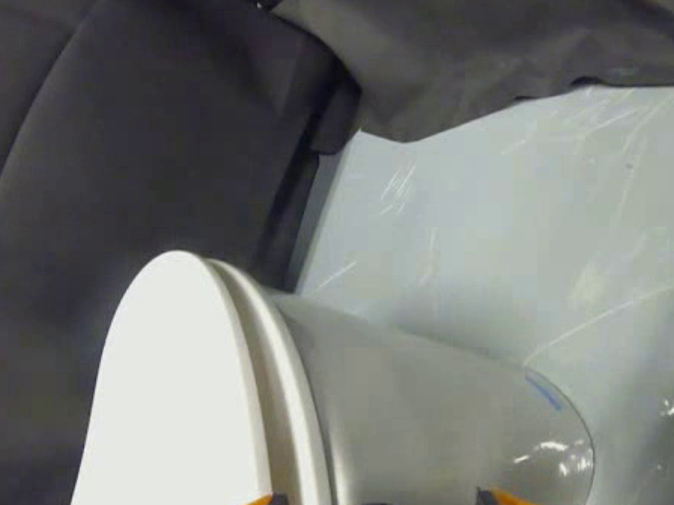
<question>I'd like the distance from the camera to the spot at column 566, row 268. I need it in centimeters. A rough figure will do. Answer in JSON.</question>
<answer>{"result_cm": 51}</answer>
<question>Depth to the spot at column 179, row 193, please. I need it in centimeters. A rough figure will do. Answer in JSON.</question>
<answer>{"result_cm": 71}</answer>
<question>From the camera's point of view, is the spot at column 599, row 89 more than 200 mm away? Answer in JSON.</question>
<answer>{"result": true}</answer>
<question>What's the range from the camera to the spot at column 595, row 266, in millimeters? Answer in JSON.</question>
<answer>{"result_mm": 478}</answer>
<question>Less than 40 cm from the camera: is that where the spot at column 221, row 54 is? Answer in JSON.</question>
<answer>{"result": false}</answer>
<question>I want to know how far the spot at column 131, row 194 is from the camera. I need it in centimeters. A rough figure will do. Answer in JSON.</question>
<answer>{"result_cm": 66}</answer>
